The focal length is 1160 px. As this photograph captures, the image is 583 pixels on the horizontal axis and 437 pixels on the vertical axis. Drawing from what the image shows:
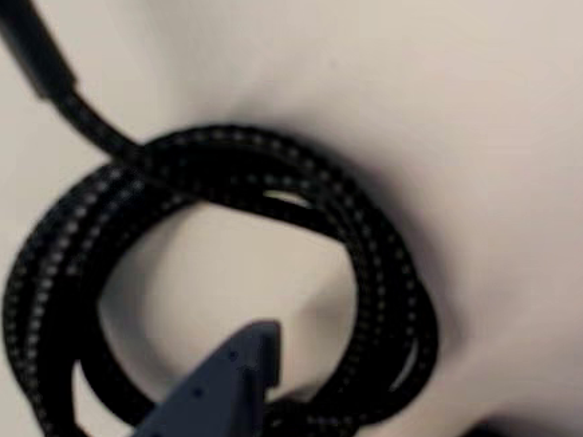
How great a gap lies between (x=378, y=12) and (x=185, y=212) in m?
0.043

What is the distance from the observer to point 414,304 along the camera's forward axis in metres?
0.174

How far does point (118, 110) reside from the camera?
0.177m

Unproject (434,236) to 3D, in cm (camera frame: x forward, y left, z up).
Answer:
(17.9, -2.2, -0.3)

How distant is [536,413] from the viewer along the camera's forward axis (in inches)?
7.39

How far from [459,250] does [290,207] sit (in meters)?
0.028

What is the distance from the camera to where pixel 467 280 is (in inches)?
7.14

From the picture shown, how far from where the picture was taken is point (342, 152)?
17.5 cm

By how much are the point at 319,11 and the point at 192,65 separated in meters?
0.021

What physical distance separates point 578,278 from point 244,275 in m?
0.052

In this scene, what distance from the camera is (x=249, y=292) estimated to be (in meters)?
0.185

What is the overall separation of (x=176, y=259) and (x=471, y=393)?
2.06 inches

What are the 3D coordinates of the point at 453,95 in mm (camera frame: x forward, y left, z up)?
(172, -24, 18)

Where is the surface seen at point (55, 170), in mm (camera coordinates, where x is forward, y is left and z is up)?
(180, 36, 7)

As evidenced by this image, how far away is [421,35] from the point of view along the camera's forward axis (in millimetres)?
169

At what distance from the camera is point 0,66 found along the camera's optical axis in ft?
0.576

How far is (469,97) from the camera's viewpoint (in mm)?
171
